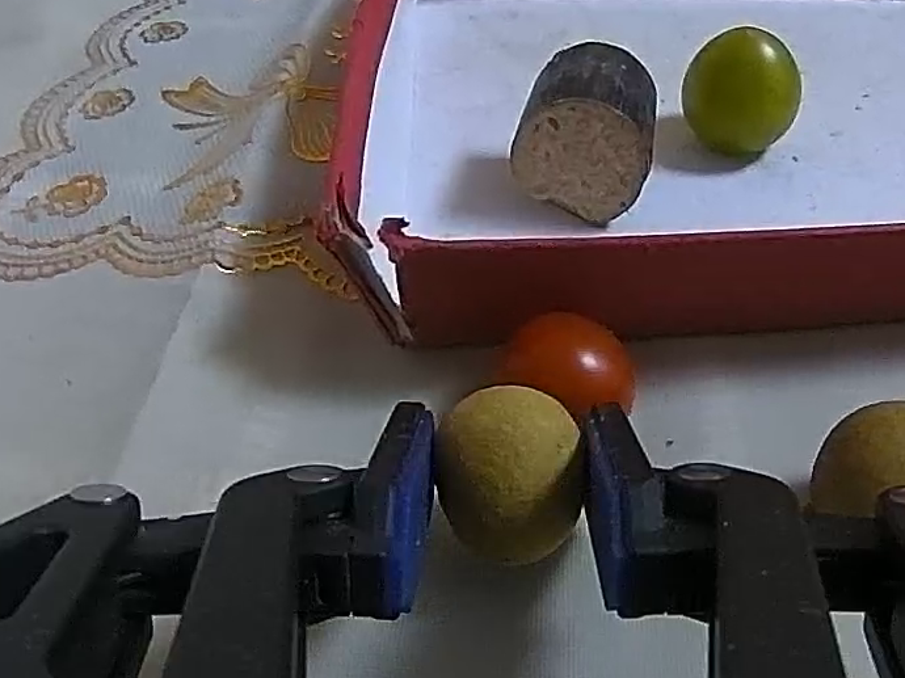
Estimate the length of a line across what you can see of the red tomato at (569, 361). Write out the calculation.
Physical size ≈ 2.5 cm
Edge pixels: (510, 337), (635, 389)
Apparent size = √((635 − 510)² + (389 − 337)²) = 135 px
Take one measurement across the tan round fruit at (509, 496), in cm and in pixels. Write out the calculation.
Physical size ≈ 2.7 cm
Edge pixels: (509, 384), (509, 565)
Apparent size = 565 − 384 = 181 px
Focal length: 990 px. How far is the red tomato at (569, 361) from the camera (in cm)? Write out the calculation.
Distance = focal length × physical size / apparent size = 990 × 2.5 / 135 = 18.3 cm
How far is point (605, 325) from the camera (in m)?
0.20
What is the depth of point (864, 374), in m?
0.20
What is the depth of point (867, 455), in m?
0.15
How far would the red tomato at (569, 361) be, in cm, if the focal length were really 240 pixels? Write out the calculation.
Distance = focal length × physical size / apparent size = 240 × 2.5 / 135 = 4.4 cm
